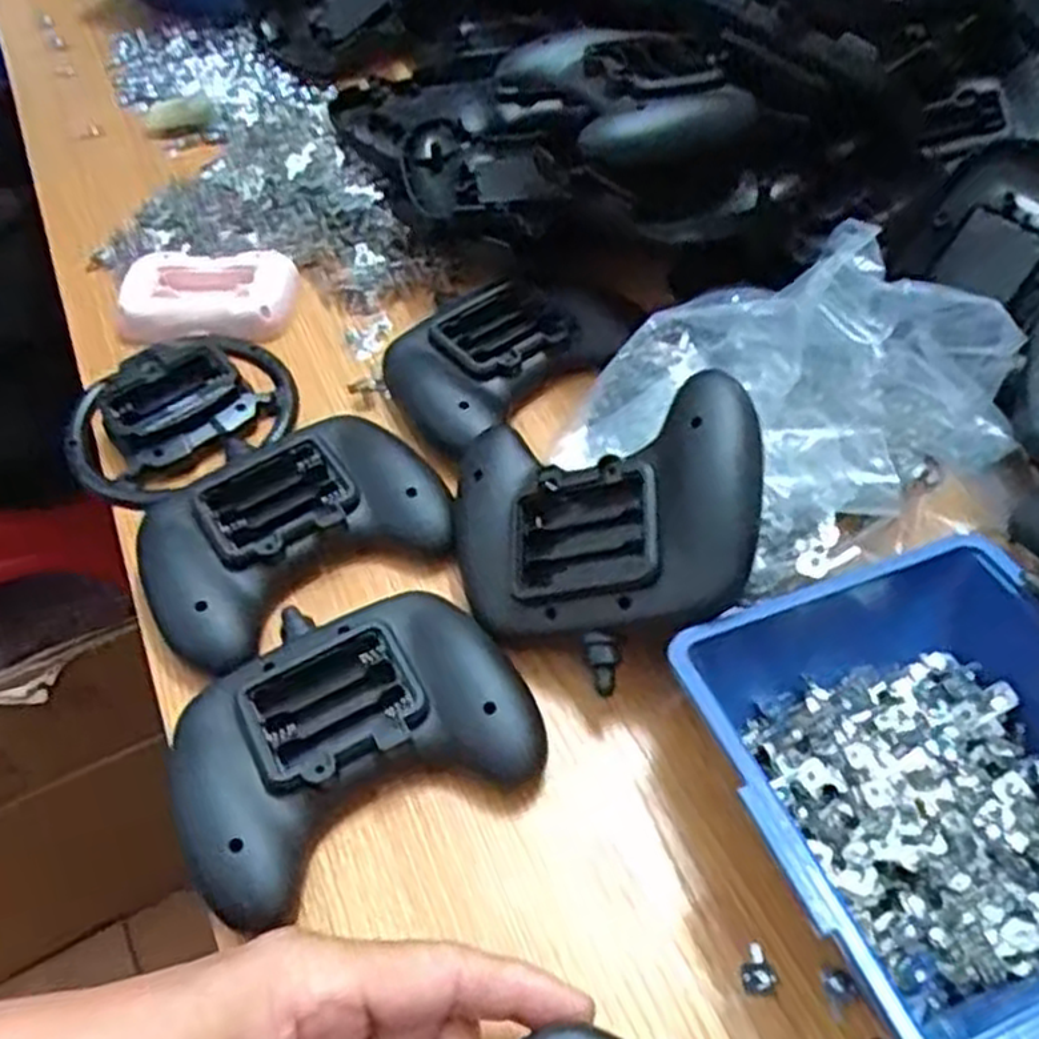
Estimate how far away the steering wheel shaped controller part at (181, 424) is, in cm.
42.7
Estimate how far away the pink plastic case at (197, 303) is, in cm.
48.0
